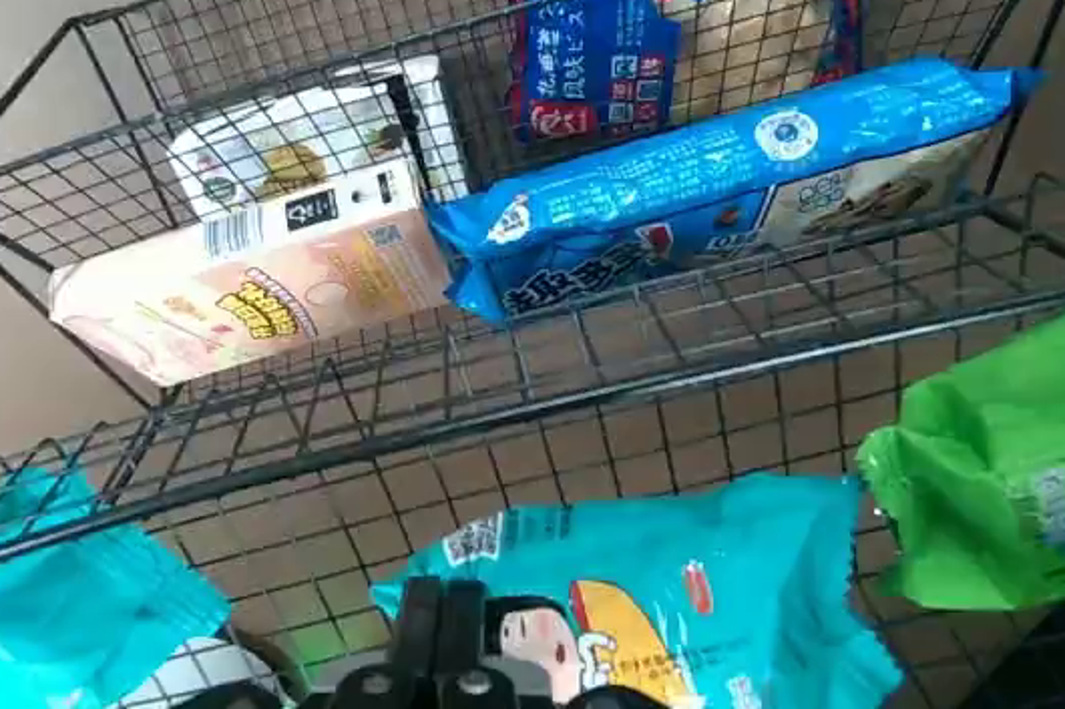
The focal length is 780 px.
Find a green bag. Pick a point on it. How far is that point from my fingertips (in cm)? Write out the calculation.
Where the fingertips would meet: pixel (448, 615), depth ~ 15.6 cm
Green bag: pixel (1011, 483), depth ~ 13.1 cm
Ahead = object depth - fingertip depth = 13.1 - 15.6 = -2.5 cm
Right of the fingertips ~ 9.7 cm
Down from the fingertips ~ -3.1 cm
Total distance = sqrt(ahead**2 + right**2 + down**2) = sqrt((-2.5)**2 + 9.7**2 + (-3.1)**2) = 10.5 cm
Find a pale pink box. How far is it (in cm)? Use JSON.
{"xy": [250, 288], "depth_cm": 31.6}
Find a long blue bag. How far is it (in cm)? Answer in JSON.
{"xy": [730, 181], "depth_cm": 29.2}
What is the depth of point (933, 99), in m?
0.286
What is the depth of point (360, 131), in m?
0.414
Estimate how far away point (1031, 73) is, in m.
0.284
